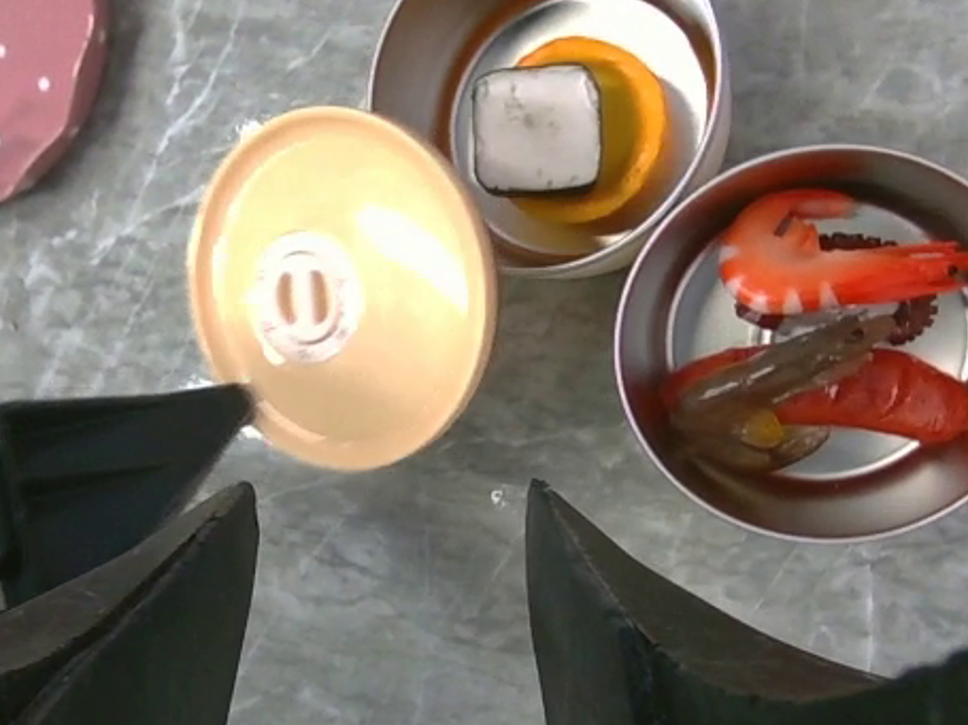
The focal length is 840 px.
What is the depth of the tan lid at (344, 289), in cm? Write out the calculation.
Actual size ≈ 10.7 cm
Edge pixels: (264, 129), (422, 444)
Size in pixels = sqrt((422 - 264)^2 + (444 - 129)^2) = 352 px
Depth = focal length * actual size / size in pixels = 840 * 10.7 / 352 = 25.5 cm
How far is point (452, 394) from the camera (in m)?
0.242
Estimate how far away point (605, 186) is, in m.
0.288
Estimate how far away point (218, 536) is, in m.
0.120
